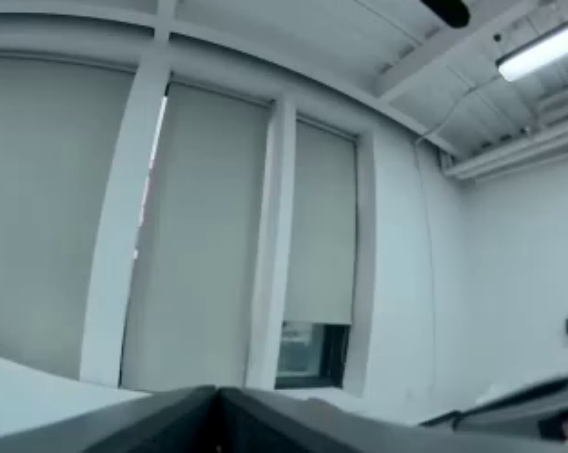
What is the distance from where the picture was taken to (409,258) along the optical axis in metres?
2.442

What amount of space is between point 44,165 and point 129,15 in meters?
1.145

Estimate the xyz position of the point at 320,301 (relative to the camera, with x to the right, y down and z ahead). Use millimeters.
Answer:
(293, 578, 2116)

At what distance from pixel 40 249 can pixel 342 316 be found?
2.224 meters

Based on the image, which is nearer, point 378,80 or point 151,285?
point 151,285

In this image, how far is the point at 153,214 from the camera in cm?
158.5

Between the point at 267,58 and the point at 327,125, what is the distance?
2.735ft

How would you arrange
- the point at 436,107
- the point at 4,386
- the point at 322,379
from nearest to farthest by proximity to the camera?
the point at 4,386 → the point at 322,379 → the point at 436,107

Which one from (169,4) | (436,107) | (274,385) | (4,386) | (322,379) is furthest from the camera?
(436,107)

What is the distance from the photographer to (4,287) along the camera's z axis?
1015mm

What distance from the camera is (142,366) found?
136.4 cm

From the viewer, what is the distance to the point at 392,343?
2180mm

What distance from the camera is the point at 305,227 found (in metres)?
2.166

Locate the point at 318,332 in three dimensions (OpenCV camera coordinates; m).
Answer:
(0.320, 0.900, 2.289)

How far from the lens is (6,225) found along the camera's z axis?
1.081 metres

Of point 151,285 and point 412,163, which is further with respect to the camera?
point 412,163

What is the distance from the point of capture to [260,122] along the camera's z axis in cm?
215.6

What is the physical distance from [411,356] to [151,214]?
2429mm

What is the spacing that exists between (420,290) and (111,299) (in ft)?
8.193

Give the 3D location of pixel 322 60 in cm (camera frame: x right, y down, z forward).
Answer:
(35.0, -132.5, 210.5)

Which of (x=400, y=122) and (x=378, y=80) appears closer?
(x=378, y=80)

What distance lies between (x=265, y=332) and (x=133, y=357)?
0.841 meters

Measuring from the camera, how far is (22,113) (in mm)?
1225
